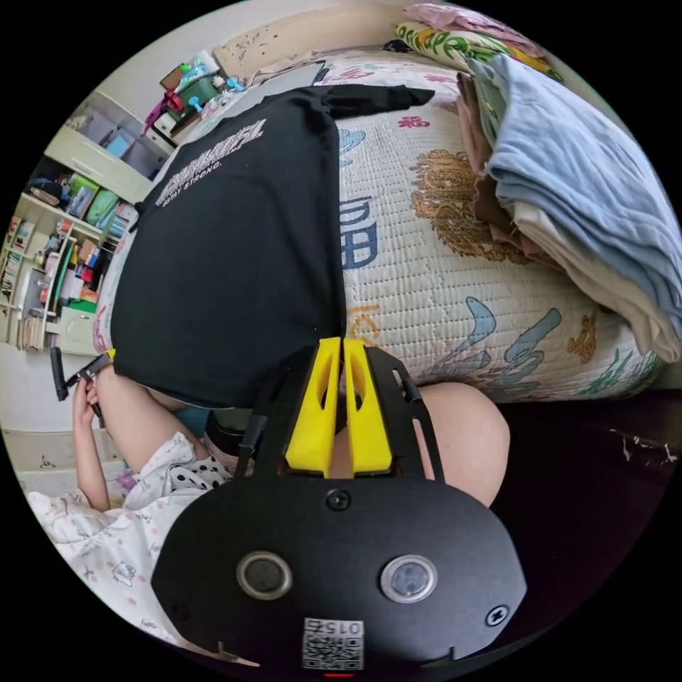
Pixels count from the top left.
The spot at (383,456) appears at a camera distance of 0.06 m.
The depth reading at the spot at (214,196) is 0.22 m.
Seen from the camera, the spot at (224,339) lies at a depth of 0.19 m.
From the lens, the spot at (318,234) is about 0.18 m away.
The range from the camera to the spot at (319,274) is 0.18 m.
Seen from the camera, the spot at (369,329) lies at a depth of 0.18 m.
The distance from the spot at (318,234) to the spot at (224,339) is 0.14 m.
